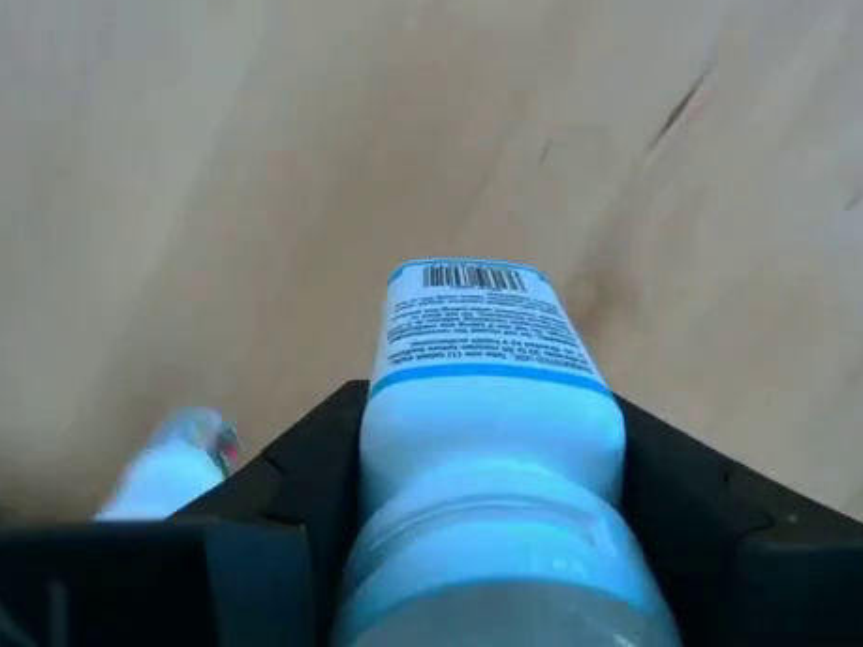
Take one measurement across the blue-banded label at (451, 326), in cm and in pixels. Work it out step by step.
Actual size ~ 3.5 cm
Endpoints: (382, 327), (571, 325)
Size in pixels = sqrt((571 - 382)**2 + (327 - 325)**2) = 189 px
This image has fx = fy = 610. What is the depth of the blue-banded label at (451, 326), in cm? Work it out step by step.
Depth = focal length * actual size / size in pixels = 610 * 3.5 / 189 = 11.3 cm
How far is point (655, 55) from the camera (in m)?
0.225
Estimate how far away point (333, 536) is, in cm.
7.5
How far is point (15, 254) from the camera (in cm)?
21.4
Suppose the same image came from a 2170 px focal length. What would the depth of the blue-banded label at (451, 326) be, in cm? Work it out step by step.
Depth = focal length * actual size / size in pixels = 2170 * 3.5 / 189 = 40.2 cm
